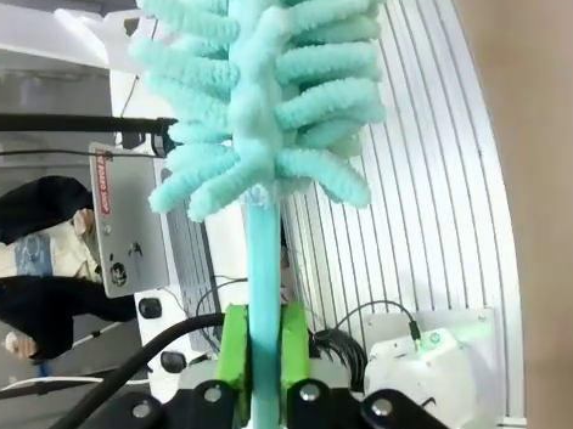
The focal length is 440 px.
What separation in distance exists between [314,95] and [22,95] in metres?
3.526

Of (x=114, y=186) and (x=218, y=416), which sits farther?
(x=114, y=186)

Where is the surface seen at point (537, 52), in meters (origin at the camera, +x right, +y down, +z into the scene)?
(0.265, -0.168, 0.385)

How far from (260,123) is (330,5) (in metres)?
0.036

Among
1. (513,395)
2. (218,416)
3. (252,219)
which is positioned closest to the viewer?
(218,416)

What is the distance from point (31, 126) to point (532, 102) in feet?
1.681

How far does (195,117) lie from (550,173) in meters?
0.408

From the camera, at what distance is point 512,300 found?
0.554 metres

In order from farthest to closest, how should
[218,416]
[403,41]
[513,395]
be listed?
[403,41]
[513,395]
[218,416]

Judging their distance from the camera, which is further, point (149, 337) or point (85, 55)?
point (149, 337)

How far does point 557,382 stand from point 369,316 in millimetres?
390

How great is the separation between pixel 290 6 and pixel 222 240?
792 millimetres

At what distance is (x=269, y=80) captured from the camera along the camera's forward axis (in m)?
0.100

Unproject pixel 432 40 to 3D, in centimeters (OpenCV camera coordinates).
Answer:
(22.9, -26.8, 61.7)

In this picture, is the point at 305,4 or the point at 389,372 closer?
the point at 305,4

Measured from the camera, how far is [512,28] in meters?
0.401

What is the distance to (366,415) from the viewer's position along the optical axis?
92mm

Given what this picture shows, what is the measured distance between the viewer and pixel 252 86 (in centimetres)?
9.9

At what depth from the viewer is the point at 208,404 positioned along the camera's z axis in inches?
3.77

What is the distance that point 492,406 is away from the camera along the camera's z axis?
569 millimetres

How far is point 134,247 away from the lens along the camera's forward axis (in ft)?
3.146

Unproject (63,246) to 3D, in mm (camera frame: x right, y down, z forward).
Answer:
(-836, 120, 1497)

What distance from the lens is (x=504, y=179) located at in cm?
43.0
